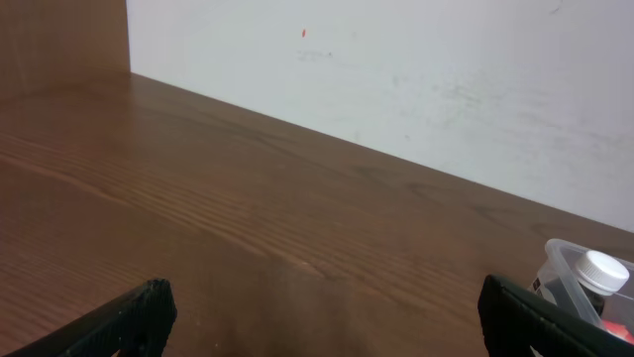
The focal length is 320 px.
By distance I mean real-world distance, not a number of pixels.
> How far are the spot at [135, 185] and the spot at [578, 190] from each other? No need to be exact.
70 centimetres
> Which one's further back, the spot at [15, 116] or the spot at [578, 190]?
the spot at [578, 190]
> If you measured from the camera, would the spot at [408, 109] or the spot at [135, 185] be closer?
the spot at [135, 185]
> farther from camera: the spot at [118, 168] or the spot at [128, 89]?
the spot at [128, 89]
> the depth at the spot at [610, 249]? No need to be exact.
51 centimetres
